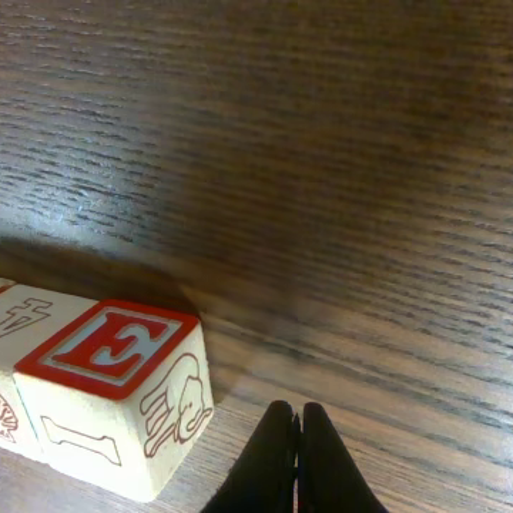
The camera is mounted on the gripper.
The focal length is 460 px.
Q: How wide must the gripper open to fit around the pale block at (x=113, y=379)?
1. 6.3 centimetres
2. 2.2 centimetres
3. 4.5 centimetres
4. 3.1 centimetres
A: 3.
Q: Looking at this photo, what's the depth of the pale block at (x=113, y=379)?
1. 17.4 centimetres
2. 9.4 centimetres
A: 2.
